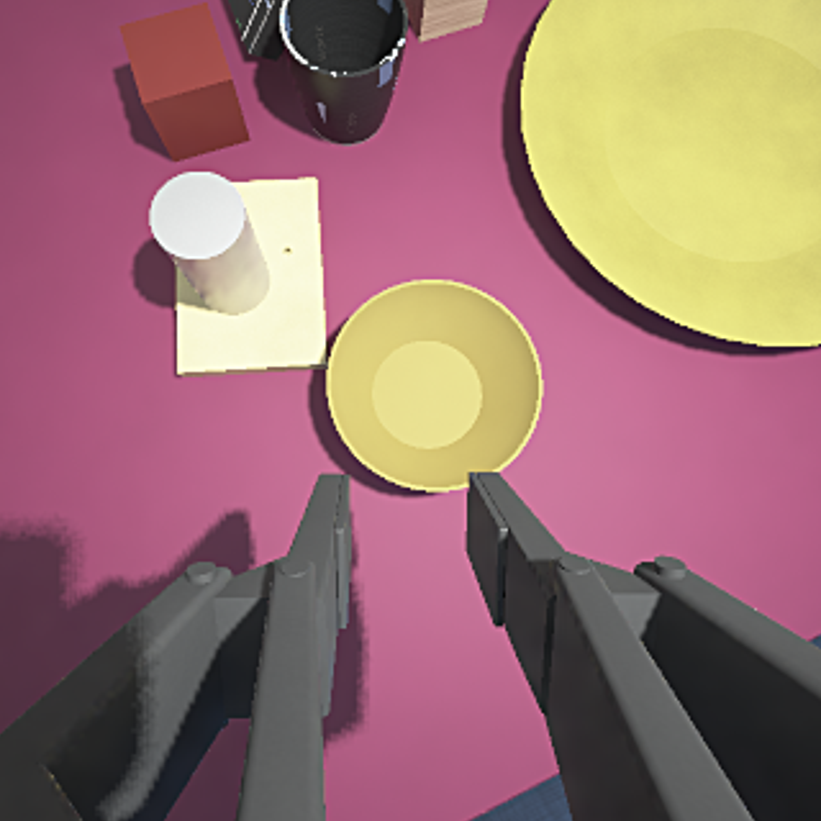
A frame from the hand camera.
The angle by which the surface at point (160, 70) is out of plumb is 90 degrees.
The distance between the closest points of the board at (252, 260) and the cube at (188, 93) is 0.02 m.
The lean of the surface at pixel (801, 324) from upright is 66 degrees.
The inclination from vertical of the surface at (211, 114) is 0 degrees.
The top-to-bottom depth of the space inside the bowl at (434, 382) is 0.03 m.
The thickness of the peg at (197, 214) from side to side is 0.04 m.
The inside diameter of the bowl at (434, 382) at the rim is 0.10 m.
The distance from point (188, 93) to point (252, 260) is 0.09 m.
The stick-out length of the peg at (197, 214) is 0.06 m.
